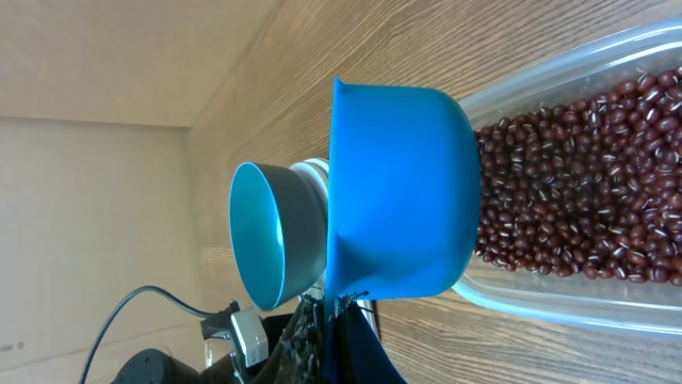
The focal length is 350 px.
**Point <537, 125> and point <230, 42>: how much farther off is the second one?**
42.9 centimeters

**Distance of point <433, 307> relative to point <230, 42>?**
55.4 centimeters

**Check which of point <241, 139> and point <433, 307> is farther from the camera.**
Point <241, 139>

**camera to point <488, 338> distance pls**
26.7 centimeters

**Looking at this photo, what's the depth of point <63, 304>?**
86.9 centimeters

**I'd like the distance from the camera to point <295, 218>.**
33.1 centimeters

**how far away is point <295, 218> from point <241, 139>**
41.2 centimeters

